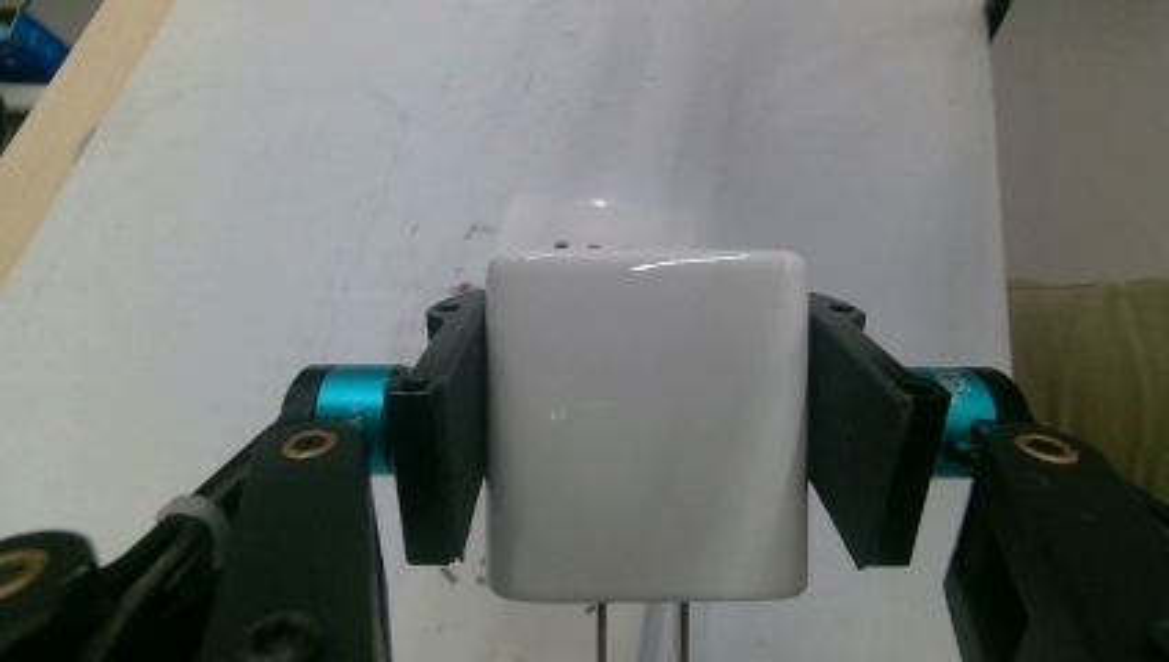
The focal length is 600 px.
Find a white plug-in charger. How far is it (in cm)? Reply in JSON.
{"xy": [643, 420], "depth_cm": 8.8}
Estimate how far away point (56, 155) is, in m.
0.365
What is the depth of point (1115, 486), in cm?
6.5
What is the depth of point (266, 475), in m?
0.065
